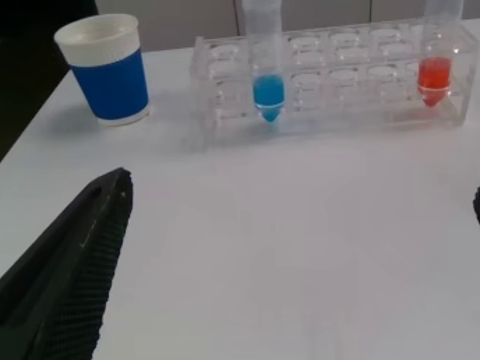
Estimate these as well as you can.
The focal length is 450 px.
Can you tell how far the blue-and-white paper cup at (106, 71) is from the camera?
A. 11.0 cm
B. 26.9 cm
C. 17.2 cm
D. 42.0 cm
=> D
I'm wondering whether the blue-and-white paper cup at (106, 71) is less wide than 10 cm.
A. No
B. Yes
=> B
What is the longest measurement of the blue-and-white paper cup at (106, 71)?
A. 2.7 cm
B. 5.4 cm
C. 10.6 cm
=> C
